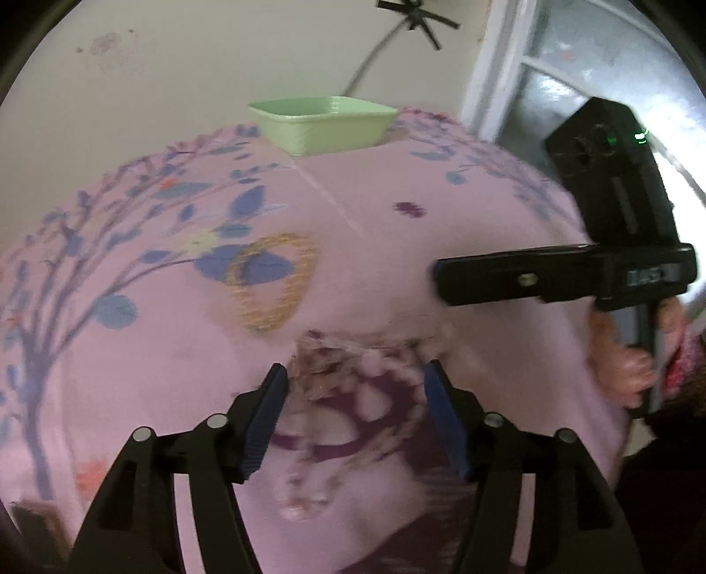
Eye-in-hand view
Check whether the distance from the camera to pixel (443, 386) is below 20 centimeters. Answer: Yes.
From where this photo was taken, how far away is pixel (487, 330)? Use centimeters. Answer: 15.9 centimeters.
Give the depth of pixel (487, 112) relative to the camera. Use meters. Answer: 0.507 meters.
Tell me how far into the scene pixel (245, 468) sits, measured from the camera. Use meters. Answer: 0.061 meters.
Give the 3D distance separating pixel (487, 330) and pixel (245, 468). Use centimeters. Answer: 15.5 centimeters.
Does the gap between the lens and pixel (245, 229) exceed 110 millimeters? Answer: Yes.
